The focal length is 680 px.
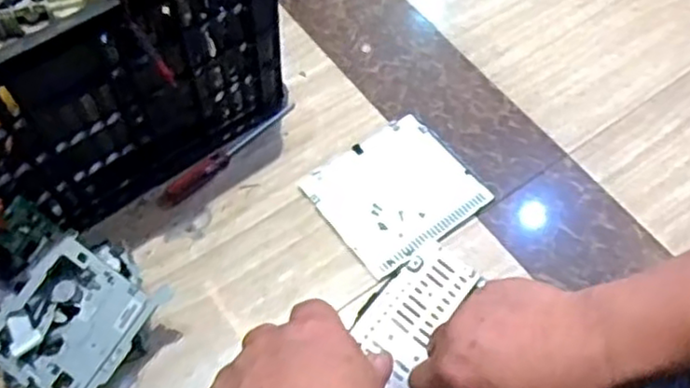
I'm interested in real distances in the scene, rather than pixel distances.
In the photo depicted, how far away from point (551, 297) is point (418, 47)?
614mm

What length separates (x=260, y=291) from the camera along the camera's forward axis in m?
0.757

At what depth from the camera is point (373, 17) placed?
0.969 metres

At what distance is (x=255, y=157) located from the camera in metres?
0.846

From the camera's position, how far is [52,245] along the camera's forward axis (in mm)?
710

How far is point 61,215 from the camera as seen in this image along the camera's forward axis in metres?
0.760

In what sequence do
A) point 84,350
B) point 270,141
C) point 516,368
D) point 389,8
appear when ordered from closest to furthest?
point 516,368, point 84,350, point 270,141, point 389,8

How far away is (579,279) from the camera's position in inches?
30.34

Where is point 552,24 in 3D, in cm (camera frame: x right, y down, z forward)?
(29.5, -24.0, 96.8)

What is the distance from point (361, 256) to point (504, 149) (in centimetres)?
23.2

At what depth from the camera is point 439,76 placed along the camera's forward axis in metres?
0.912

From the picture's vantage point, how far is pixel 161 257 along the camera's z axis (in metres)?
0.775

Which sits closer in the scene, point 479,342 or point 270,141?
point 479,342

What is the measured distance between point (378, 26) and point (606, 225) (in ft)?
1.338

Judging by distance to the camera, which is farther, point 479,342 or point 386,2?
point 386,2

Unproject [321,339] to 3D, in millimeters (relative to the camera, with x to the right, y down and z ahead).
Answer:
(-10, 63, 296)

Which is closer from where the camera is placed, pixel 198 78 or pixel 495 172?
pixel 198 78

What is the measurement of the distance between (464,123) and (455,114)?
0.060 feet

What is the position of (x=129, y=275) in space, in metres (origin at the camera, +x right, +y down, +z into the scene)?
(-0.227, 0.086, 0.718)

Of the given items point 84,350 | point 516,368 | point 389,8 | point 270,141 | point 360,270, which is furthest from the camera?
point 389,8

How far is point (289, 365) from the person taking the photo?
0.918 ft

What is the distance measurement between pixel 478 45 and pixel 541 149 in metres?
0.184

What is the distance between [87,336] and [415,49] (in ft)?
1.812
